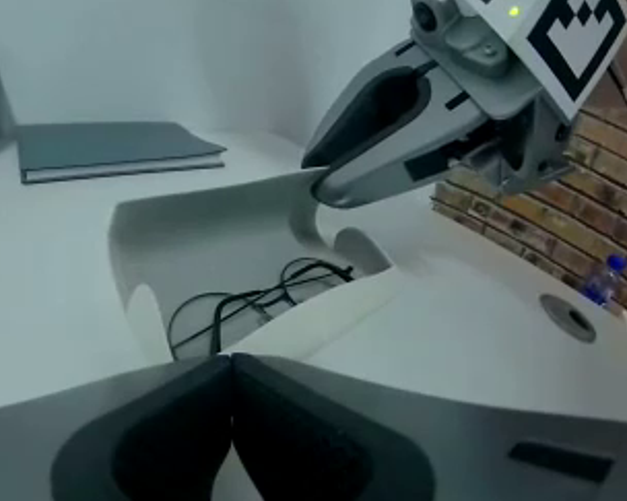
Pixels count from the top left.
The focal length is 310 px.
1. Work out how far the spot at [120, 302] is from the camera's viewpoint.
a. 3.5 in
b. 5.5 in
b
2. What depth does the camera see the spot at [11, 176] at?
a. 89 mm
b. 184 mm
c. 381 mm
b
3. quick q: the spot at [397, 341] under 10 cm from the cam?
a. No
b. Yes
a
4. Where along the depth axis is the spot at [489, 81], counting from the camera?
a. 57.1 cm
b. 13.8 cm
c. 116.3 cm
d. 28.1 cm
b
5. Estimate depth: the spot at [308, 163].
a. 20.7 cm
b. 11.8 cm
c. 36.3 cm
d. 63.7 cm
a
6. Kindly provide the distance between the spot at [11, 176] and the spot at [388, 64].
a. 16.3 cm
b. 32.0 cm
b
